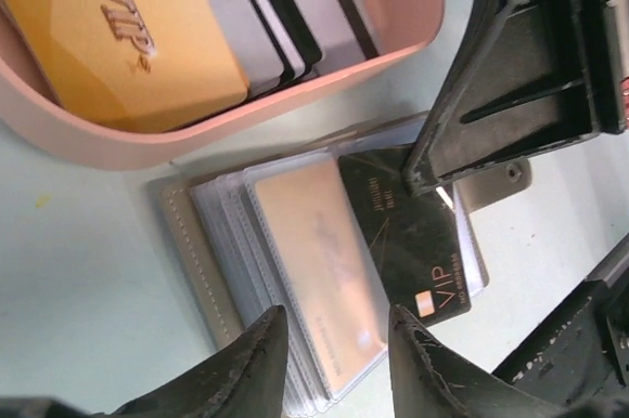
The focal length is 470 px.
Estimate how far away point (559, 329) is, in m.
0.328
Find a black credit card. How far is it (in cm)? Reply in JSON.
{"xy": [411, 249], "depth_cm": 21.4}
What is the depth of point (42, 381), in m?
0.142
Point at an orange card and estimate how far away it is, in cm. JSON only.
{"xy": [324, 260], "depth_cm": 18.5}
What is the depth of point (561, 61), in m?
0.190
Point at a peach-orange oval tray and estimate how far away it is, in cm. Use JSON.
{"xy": [97, 136], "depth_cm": 12.0}
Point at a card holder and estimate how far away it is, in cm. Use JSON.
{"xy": [195, 260], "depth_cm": 17.4}
